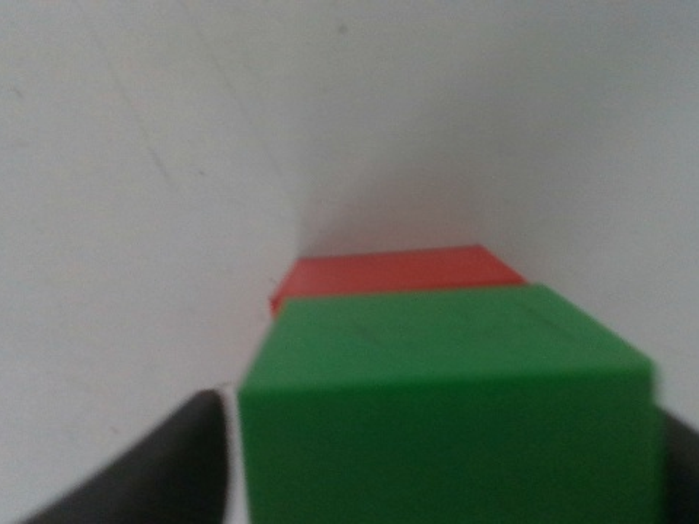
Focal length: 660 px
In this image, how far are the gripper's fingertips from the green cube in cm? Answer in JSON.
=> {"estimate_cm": 2.2}
